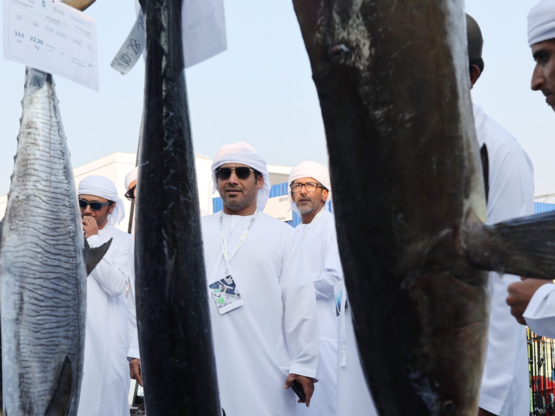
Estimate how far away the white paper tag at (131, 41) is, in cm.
128.0
